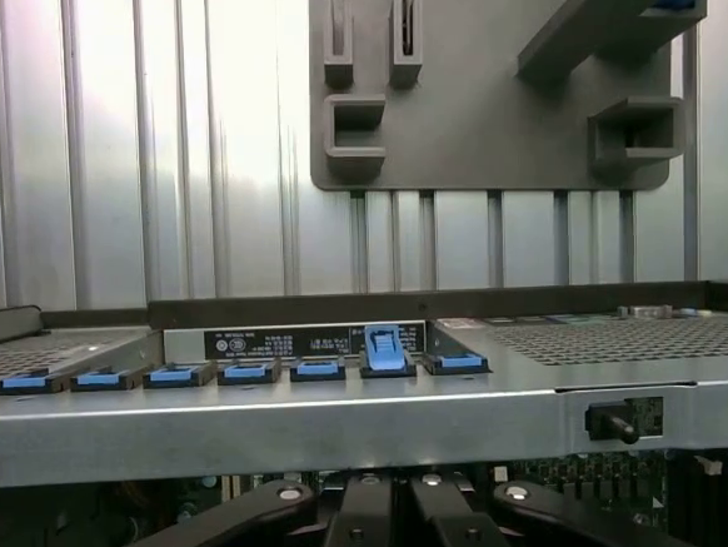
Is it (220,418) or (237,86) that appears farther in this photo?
(237,86)

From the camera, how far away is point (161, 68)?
27.7cm

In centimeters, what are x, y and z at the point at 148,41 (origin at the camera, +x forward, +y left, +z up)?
(27.7, 12.2, 13.0)

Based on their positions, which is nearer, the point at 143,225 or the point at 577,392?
the point at 577,392

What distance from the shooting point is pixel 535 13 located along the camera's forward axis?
0.282 metres

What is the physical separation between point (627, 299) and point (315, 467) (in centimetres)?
22.5

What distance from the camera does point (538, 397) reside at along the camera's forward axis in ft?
0.387

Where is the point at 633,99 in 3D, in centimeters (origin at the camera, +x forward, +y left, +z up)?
(24.5, -13.4, 8.7)

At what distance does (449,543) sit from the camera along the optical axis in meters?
0.080

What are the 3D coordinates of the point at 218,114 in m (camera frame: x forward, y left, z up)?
(0.278, 0.082, 0.090)

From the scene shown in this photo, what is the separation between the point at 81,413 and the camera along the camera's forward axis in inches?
4.46

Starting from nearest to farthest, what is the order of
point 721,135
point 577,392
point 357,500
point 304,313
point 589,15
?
point 357,500 < point 577,392 < point 589,15 < point 304,313 < point 721,135

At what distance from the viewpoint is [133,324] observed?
0.274 meters

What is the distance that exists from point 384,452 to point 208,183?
0.209 m

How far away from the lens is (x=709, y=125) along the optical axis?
0.293m

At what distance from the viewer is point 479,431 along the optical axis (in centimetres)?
11.7

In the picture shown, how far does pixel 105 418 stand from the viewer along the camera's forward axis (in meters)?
0.113

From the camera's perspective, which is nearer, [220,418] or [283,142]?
[220,418]

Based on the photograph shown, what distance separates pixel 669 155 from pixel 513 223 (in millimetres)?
84

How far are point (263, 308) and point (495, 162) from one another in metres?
0.155

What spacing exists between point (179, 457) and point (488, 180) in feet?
0.740

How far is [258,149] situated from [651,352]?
8.56 inches

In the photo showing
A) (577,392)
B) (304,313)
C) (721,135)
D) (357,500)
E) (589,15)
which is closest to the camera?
(357,500)
